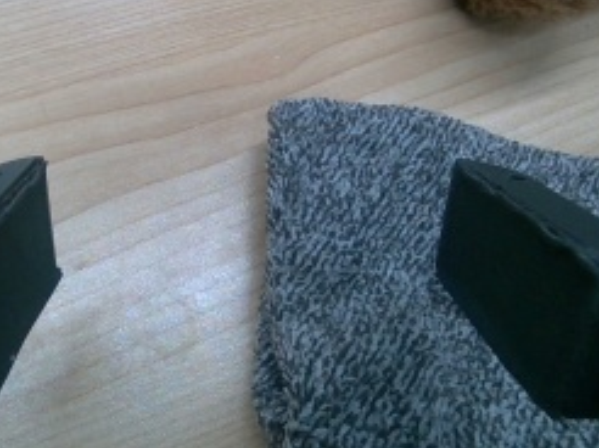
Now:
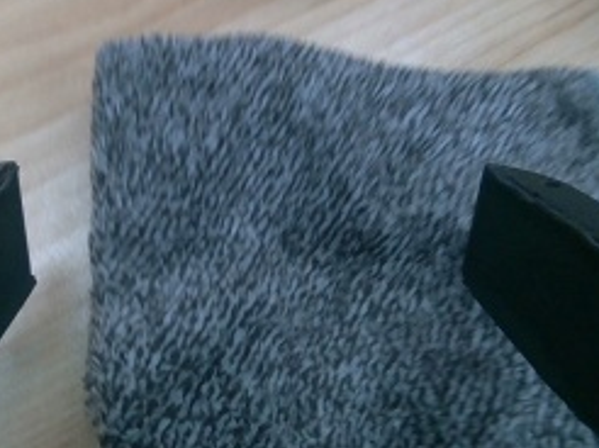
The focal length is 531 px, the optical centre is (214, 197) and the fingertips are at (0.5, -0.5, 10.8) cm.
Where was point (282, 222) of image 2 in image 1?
[428, 271]
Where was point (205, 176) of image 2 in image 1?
[368, 222]
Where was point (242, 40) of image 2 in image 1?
[398, 110]
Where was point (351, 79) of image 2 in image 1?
[494, 152]
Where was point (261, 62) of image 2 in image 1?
[417, 130]
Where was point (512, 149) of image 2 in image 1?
out of view
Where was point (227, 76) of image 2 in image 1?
[387, 139]
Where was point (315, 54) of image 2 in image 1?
[462, 128]
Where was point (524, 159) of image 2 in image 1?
out of view
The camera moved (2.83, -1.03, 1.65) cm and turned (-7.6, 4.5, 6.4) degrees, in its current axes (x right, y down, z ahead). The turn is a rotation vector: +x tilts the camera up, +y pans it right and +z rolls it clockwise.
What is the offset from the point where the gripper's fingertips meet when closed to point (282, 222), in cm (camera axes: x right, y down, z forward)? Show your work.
Match in image 1: (428, 271)
Lens distortion: small
Without the rotation = (428, 271) rotated by (7.6, -4.5, -6.4) degrees = (382, 178)
Shift in x = 382 - 282 = 100 px
Pixels from centre = 382 - 214 = 168 px
Depth = (focal length * move right - pixels from centre * move ahead) / shift = (531 * 2.83 - 168 * 1.65) / 100 = (1502.73 - 277.2) / 100 = 1225.53 / 100 = 12.3 cm
Right of the camera = (x - centre x) * depth / focal length = (282 - 214) * 12.3 / 531 = 1.6 cm
Down from the camera = (y - centre y) * depth / focal length = (222 - 197) * 12.3 / 531 = 0.6 cm
From the fingertips = (right, down, depth) - fingertips = (1.6, 0.6, 12.3) - (0.5, -0.5, 10.8) = (1.1, 1.1, 1.5) cm
Between the fingers? maybe
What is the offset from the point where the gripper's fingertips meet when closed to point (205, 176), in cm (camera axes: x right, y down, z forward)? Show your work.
Match in image 1: (368, 222)
Lens distortion: small
Without the rotation = (368, 222) rotated by (7.6, -4.5, -6.4) degrees = (322, 137)
Shift in x = 322 - 205 = 117 px
Pixels from centre = 322 - 214 = 108 px
Depth = (focal length * move right - pixels from centre * move ahead) / shift = (531 * 2.83 - 108 * 1.65) / 117 = (1502.73 - 178.2) / 117 = 1324.53 / 117 = 11.3 cm
Right of the camera = (x - centre x) * depth / focal length = (205 - 214) * 11.3 / 531 = -0.2 cm
Down from the camera = (y - centre y) * depth / focal length = (176 - 197) * 11.3 / 531 = -0.4 cm
From the fingertips = (right, down, depth) - fingertips = (-0.2, -0.4, 11.3) - (0.5, -0.5, 10.8) = (-0.7, 0.1, 0.5) cm
Between the fingers? maybe
